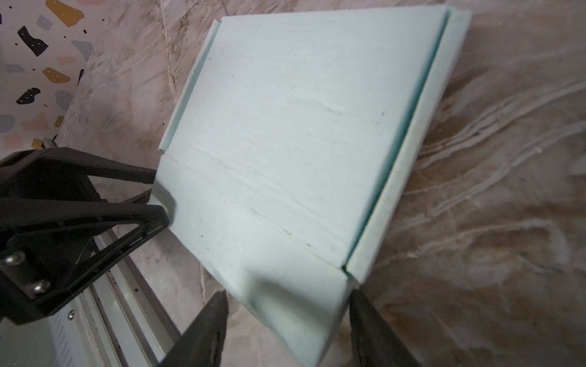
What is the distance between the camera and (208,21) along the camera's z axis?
23.9 cm

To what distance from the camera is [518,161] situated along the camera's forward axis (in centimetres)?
9.6

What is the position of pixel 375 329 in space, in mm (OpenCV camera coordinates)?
(26, 43, 73)

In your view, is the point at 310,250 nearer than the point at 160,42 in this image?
Yes

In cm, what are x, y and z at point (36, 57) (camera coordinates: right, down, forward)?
(-52.4, -24.1, 43.1)

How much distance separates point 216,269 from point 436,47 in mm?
134

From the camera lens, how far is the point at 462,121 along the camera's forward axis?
0.355 feet

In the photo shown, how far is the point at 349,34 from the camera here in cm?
10.0

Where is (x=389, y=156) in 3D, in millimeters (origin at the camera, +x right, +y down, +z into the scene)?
(35, -9, 82)

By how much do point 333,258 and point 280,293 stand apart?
2.8 cm

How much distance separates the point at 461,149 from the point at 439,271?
0.054 meters

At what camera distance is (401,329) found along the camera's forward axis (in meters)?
0.105

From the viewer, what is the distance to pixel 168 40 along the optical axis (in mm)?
278

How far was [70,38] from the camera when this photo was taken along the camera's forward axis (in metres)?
0.456

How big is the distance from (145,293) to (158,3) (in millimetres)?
369

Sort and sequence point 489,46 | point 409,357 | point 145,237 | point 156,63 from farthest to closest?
1. point 156,63
2. point 145,237
3. point 489,46
4. point 409,357

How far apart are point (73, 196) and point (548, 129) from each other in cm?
27.1

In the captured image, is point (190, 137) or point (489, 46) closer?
point (489, 46)

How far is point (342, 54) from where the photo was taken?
9.9 cm

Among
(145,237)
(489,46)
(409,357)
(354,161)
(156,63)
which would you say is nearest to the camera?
(409,357)

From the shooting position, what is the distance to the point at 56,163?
0.143m

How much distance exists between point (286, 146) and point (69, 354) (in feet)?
1.077
